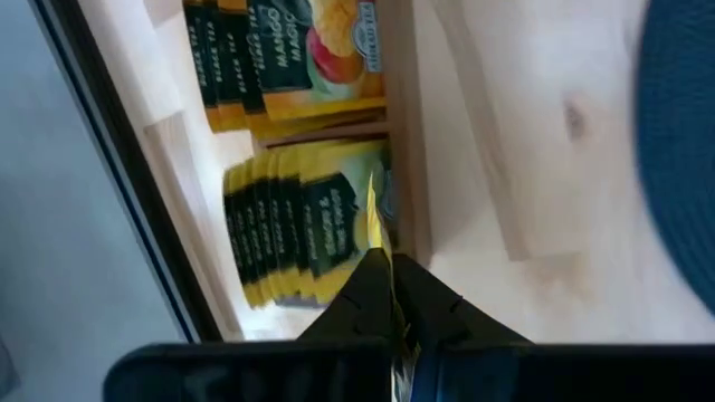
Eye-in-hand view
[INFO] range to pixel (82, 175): 1515 mm
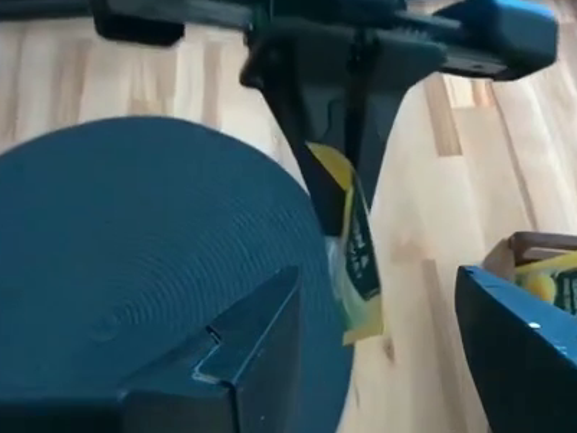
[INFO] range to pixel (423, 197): 396 mm
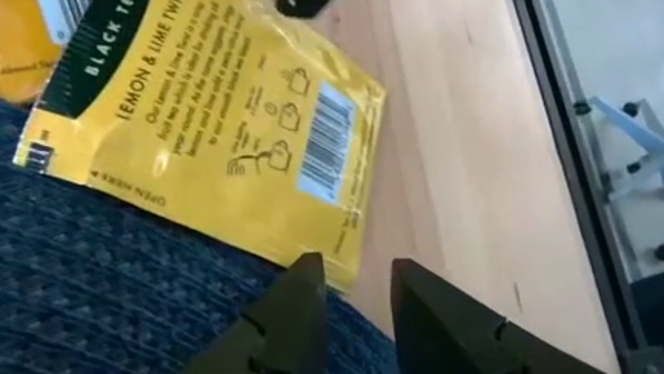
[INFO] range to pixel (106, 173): 91 mm
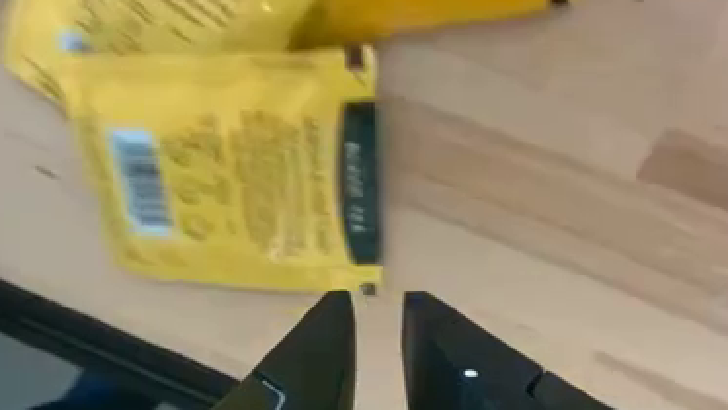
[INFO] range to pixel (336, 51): 133 mm
